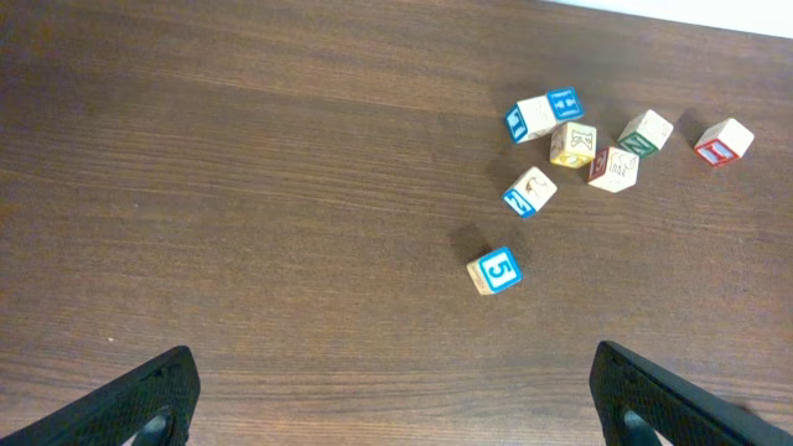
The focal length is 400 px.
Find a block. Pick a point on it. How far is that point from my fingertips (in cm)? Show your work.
Where the fingertips would meet: pixel (393, 366), depth ≈ 9.5 cm
Block: pixel (527, 196), depth ≈ 35.3 cm
Forward = object depth - fingertip depth = 35.3 - 9.5 = 25.8 cm
Right of the fingertips ≈ 11.4 cm
Down from the fingertips ≈ -5.8 cm
Total distance = √(forward² + right² + down²) = √(25.8² + 11.4² + (-5.8)²) = 28.8 cm
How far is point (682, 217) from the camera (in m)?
0.404
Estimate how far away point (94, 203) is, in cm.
33.0
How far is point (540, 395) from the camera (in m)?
0.345
